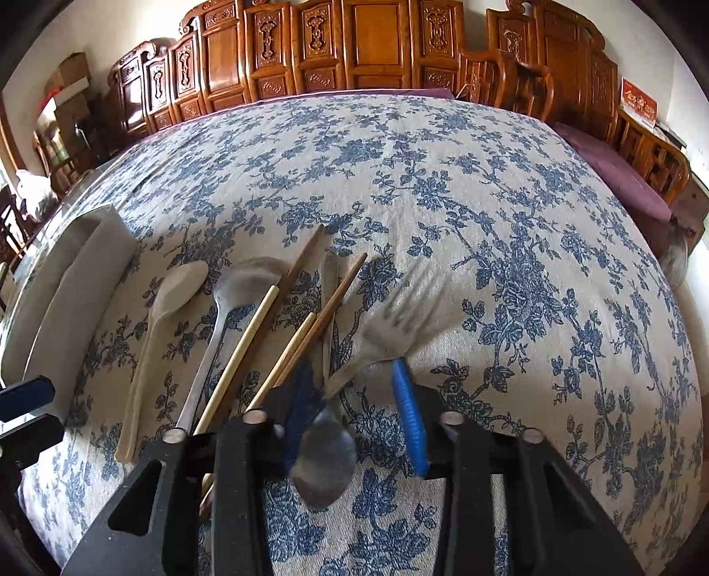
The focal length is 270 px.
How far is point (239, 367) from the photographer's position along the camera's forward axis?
131mm

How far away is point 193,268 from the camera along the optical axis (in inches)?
6.71

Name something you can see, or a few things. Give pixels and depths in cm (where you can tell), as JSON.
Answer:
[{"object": "small metal spoon", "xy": [326, 457], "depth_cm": 10.8}, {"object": "larger metal spoon", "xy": [248, 284], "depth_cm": 16.7}, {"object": "purple cushion", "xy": [621, 177]}, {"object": "metal fork", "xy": [386, 332], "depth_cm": 14.2}, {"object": "flowered tablecloth", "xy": [488, 200], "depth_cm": 20.3}]

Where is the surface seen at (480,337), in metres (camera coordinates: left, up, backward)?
(-0.069, -0.021, -0.135)

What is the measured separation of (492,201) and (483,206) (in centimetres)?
1.4

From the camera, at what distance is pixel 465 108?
0.370 metres

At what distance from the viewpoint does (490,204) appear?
0.199m

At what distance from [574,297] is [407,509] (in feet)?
0.550

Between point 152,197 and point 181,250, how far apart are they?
0.164 meters

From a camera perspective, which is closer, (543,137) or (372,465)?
(372,465)

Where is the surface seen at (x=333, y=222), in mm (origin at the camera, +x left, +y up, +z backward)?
(14, 56, -195)

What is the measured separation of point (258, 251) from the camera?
7.26 inches

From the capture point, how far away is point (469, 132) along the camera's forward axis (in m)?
0.297

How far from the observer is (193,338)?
0.147 m

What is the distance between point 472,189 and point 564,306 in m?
0.129

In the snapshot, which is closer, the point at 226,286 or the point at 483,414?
the point at 483,414

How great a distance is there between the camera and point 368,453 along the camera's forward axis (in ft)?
0.353

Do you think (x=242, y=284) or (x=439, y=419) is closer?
(x=439, y=419)
